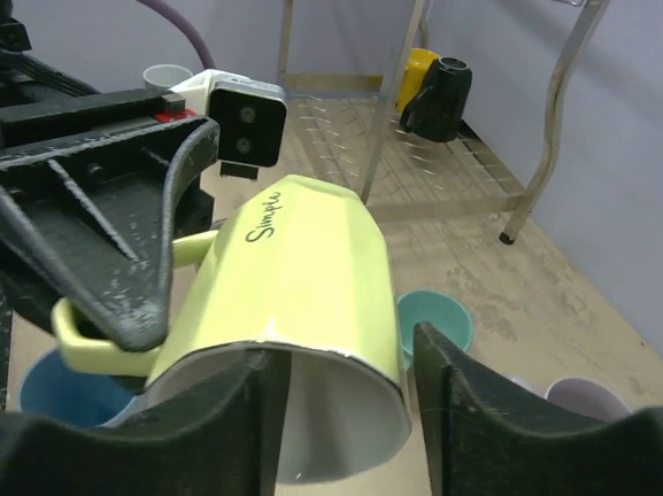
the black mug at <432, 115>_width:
7 centimeters
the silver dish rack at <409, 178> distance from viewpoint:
74 centimeters
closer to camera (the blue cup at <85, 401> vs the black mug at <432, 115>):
the blue cup
